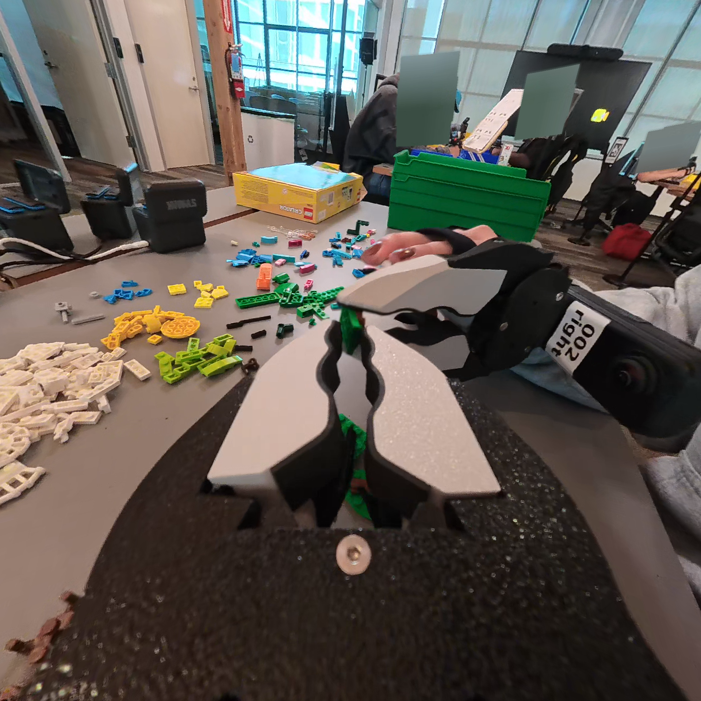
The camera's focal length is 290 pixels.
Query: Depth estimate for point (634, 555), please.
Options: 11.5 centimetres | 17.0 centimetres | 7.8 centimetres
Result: 17.0 centimetres
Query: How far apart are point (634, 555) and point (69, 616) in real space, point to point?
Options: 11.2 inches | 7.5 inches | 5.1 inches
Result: 11.2 inches
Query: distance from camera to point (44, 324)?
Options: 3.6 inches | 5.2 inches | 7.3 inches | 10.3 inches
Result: 10.3 inches
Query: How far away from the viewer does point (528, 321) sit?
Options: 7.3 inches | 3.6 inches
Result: 7.3 inches
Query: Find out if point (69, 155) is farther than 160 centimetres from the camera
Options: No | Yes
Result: Yes
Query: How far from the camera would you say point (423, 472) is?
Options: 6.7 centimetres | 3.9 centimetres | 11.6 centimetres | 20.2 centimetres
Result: 6.7 centimetres
